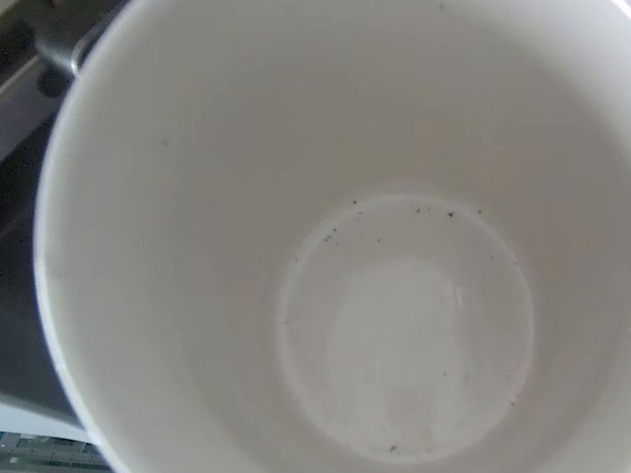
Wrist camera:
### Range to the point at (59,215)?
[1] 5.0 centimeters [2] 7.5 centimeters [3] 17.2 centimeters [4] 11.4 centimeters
2

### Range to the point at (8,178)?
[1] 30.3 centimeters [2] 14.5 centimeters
2

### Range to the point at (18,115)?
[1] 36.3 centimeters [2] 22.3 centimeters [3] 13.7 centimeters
3

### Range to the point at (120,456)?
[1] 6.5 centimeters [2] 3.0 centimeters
1

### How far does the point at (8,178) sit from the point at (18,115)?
1.5 centimeters.

